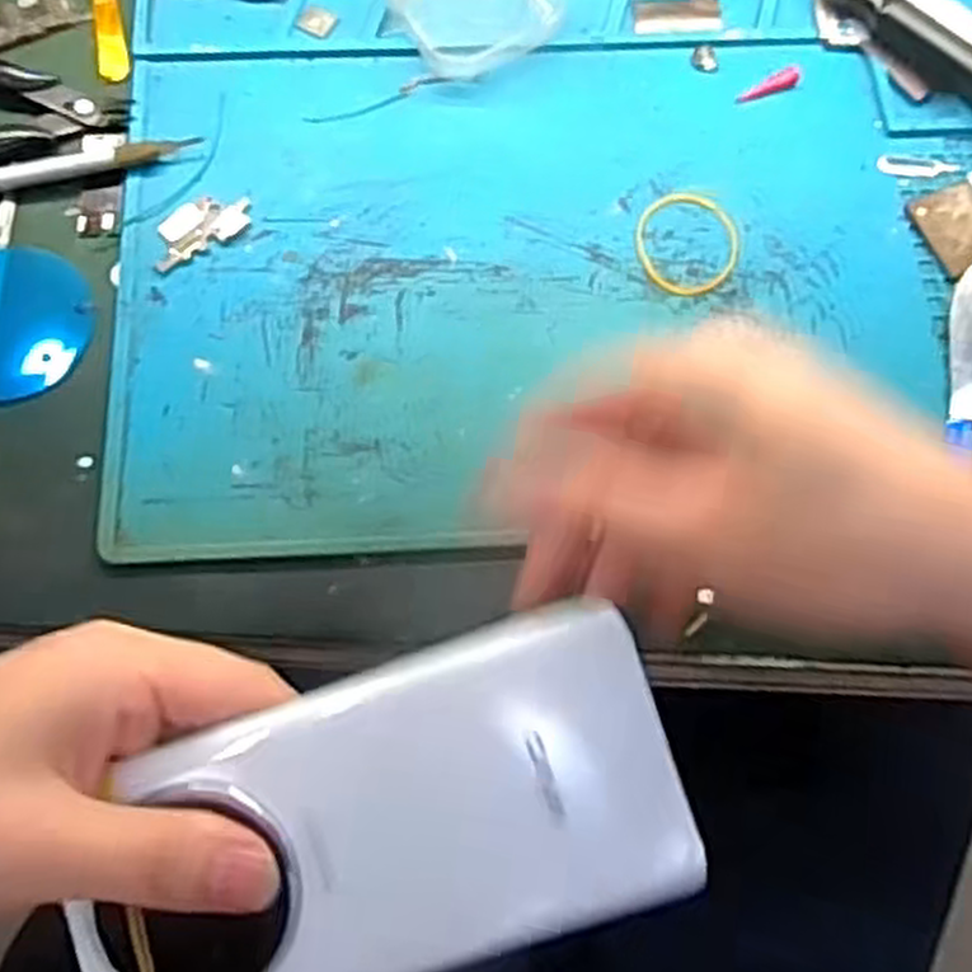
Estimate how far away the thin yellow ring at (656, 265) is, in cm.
39.4
